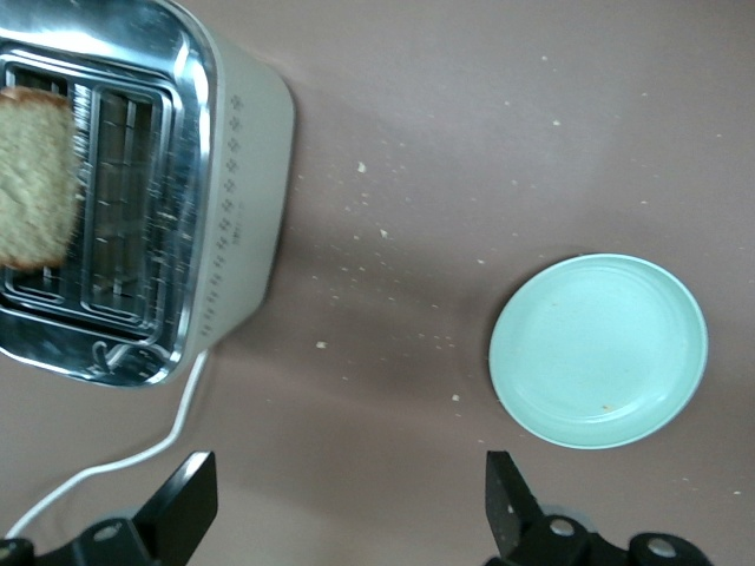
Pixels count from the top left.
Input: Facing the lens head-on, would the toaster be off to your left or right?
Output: Right
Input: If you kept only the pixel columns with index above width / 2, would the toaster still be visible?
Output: No
